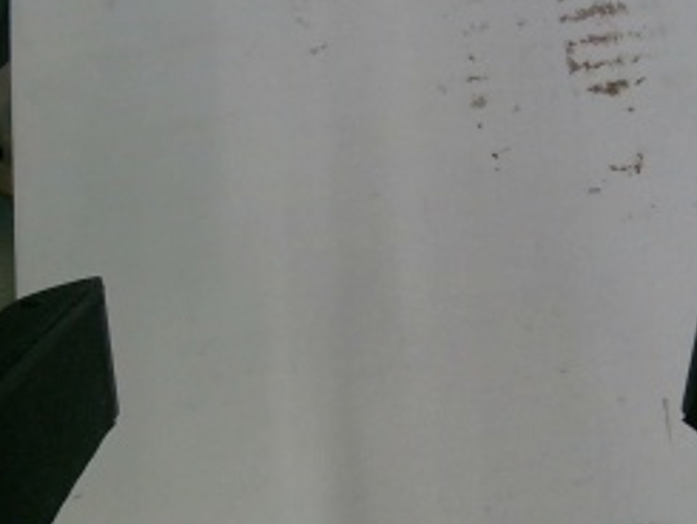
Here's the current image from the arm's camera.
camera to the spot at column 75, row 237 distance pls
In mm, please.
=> It's roughly 235 mm from the lens.
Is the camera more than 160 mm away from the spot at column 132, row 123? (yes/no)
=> yes
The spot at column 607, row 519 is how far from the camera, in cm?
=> The depth is 23 cm.
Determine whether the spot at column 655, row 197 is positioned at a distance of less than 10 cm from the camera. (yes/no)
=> no
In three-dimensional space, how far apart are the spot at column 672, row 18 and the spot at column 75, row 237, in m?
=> Close to 0.26 m.
